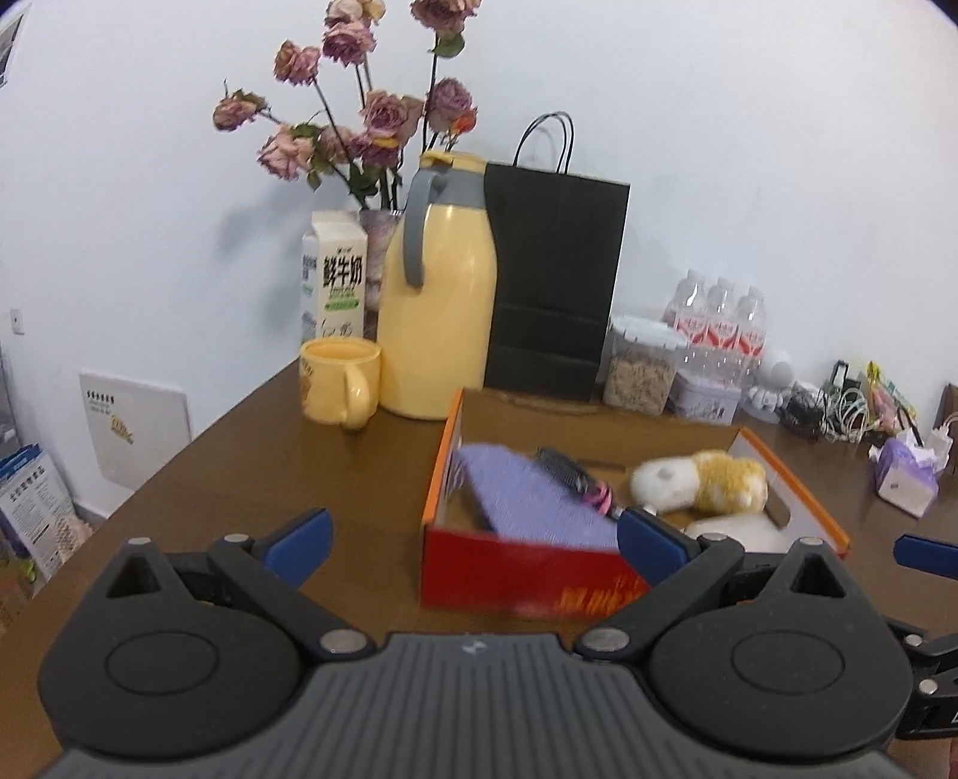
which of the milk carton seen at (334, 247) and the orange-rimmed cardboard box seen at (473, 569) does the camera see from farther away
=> the milk carton
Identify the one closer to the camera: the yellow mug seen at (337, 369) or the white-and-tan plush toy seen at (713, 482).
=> the white-and-tan plush toy
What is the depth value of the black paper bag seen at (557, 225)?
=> 584 mm
